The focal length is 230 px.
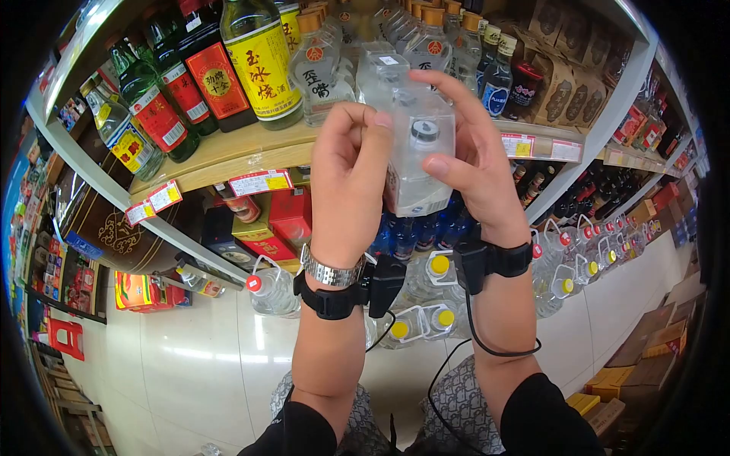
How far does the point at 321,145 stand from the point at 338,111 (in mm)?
33

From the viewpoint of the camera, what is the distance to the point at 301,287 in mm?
213

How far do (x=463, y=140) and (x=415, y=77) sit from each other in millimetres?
82

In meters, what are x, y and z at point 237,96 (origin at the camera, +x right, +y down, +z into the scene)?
(-0.167, -0.185, 0.248)

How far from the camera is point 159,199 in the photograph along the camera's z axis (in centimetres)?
29.2

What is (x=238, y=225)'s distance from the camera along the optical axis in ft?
1.784

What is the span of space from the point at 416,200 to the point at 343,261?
77mm

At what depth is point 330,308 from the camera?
0.203 meters

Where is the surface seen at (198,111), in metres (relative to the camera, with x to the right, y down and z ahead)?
(-0.247, -0.184, 0.261)

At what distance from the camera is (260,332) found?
77.1 centimetres

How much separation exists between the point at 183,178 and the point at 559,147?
1.959ft

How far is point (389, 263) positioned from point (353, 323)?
0.268 ft

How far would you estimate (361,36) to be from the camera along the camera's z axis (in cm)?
33.1

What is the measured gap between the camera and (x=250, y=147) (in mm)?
273

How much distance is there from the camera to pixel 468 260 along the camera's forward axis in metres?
0.220

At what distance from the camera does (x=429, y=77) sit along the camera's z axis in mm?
146

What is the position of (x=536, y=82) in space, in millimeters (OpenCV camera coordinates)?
(240, -202, 196)

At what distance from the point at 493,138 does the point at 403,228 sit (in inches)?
17.68

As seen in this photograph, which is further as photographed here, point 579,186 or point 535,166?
point 535,166
